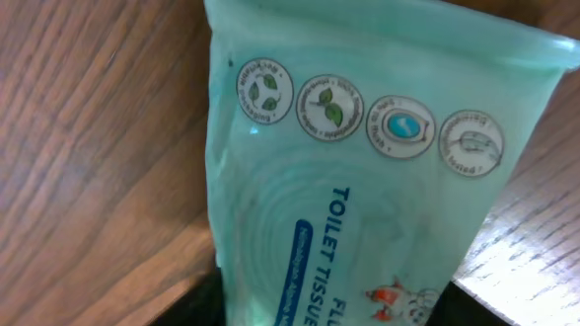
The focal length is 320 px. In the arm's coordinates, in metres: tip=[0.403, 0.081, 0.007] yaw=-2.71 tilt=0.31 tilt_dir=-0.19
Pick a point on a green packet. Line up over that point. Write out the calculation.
Green packet: pixel (380, 95)
Where the gripper would land: (312, 294)
Error right in the image ≈ 0.017 m
Error up in the image ≈ 0.057 m
Image right, in the arm's axes = (cos(yaw), sin(yaw)) = (cos(-2.71), sin(-2.71)) = (-0.908, -0.418)
Image up, in the arm's axes = (-sin(yaw), cos(yaw)) = (0.418, -0.908)
Move = error right × image right + error up × image up = 0.017 × (-0.908, -0.418) + 0.057 × (0.418, -0.908) = (0.008, -0.059) m
Target = tip + move = (0.403, 0.081) + (0.008, -0.059) = (0.411, 0.022) m
Length of the move = √(0.008² + (-0.059)²) = 0.060 m
Lined up before moving (within 0.02 m)? 0.060 ≥ 0.02, so no
